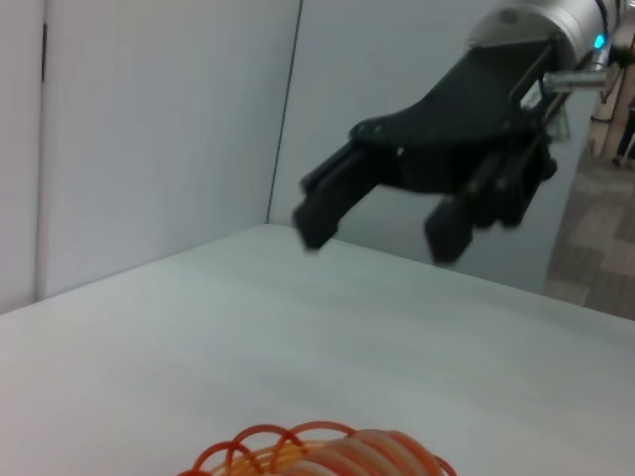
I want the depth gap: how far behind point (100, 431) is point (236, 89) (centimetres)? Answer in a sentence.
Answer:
It's 33.0 cm deeper.
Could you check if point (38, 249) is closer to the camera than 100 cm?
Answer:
Yes.
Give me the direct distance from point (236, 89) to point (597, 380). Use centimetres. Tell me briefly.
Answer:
Roughly 43.2 cm.
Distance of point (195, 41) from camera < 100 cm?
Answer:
Yes.
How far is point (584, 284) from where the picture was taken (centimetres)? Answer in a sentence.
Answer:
I'd estimate 239.2 cm.
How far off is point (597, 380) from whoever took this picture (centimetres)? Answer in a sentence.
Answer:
I'd say 60.6 cm.
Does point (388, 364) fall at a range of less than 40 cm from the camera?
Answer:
No.
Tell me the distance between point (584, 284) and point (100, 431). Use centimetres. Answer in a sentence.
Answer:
It's about 218.8 cm.
